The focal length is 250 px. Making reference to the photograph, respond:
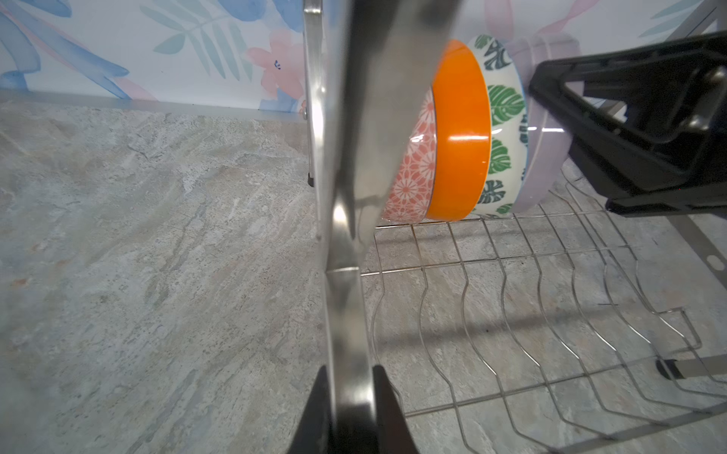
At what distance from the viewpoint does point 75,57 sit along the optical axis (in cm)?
28.9

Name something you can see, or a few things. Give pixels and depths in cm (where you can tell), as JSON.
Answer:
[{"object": "dish rack", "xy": [346, 235]}, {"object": "orange bowl", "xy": [465, 138], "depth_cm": 13.5}]

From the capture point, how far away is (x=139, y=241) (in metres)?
0.228

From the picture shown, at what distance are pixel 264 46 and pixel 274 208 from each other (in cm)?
18.2

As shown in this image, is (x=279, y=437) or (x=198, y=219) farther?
(x=198, y=219)

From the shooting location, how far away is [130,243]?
0.742 feet

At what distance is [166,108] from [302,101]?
16.6 cm

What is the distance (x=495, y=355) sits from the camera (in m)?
0.223

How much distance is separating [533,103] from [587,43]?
0.298m

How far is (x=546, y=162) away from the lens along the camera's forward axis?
145 millimetres

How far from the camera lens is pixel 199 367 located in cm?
19.0

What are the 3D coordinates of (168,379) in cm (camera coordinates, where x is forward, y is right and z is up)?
(18.4, -13.7, -9.9)

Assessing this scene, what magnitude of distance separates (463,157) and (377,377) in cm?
11.1

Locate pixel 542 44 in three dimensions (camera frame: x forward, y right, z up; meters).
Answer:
(0.150, 0.109, 0.104)

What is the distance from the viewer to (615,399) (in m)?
0.220

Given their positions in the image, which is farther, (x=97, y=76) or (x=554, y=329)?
(x=97, y=76)

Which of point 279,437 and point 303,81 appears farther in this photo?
point 303,81

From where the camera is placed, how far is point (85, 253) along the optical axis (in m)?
0.217
